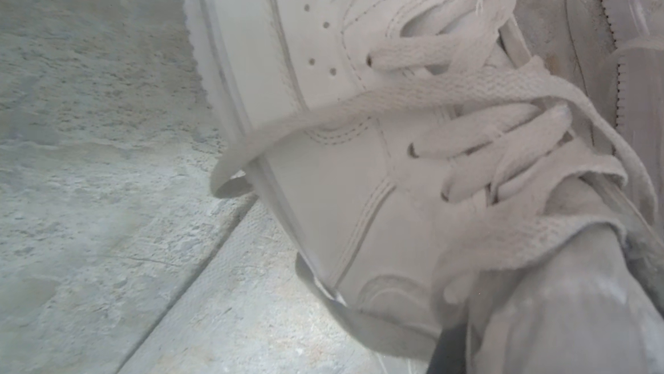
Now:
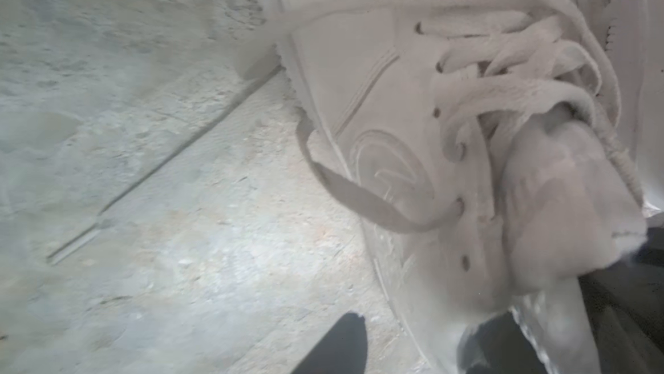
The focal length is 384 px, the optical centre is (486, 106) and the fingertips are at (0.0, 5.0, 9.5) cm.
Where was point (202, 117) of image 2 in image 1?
[179, 256]
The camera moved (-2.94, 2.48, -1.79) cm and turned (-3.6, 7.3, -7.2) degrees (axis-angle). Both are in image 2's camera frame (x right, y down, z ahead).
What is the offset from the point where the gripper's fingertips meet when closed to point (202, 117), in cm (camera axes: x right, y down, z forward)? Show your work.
In image 1: (179, 256)
Lens distortion: small
Corrected for the turn = (179, 256) rotated by (3.6, -7.3, 7.2) degrees = (80, 199)
Disparity in x = 80 - 202 = -122 px
Pixels from centre = 80 - 486 = -406 px
Depth = (focal length * move right - pixels from centre * move ahead) / disparity = (384 * (-2.94) - (-406) * (-1.79)) / (-122) = (-1128.96 - 726.74) / (-122) = -1855.7 / (-122) = 15.2 cm
Right of the camera = (x - centre x) * depth / focal length = (202 - 486) * 15.2 / 384 = -11.2 cm
Down from the camera = (y - centre y) * depth / focal length = (117 - 106) * 15.2 / 384 = 0.4 cm
Offset = (right, down, depth) - fingertips = (-11.2, 0.4, 15.2) - (0.0, 5.0, 9.5) = (-11.2, -4.6, 5.7) cm
Between the fingers? no
